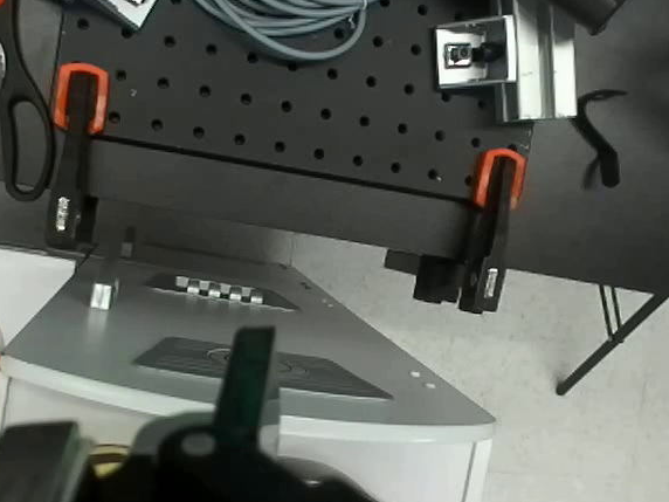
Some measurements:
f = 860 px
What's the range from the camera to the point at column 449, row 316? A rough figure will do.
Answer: About 132cm from the camera.
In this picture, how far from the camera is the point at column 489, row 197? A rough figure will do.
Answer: Looks like 56cm.
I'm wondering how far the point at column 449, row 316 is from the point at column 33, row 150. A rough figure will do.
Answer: Somewhere around 89cm.
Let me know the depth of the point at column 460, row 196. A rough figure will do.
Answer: Close to 56cm.
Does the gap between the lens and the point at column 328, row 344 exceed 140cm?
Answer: no
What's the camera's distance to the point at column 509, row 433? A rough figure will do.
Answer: Close to 134cm.
